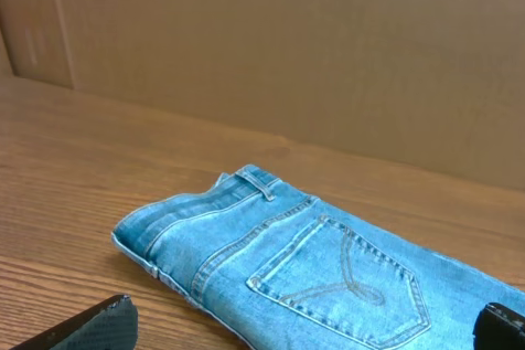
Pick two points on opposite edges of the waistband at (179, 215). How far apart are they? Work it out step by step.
Actual size ≈ 16.8 cm
Edge pixels: (120, 242), (271, 174)
Apparent size = √((271 − 120)² + (242 − 174)²) = 166 px
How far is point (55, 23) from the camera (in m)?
0.548
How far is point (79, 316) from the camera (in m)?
0.077
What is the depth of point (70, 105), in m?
0.553
